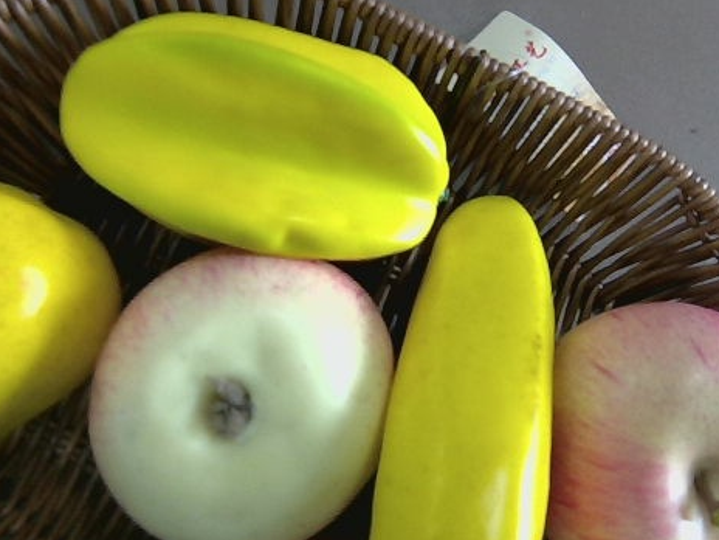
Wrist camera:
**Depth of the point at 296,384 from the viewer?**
Around 16.5 centimeters.

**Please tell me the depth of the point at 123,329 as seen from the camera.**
The camera is 17.2 centimeters from the point at 123,329.

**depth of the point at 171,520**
The point at 171,520 sits about 16.5 centimeters away.

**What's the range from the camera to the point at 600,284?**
Estimated at 24.6 centimeters.

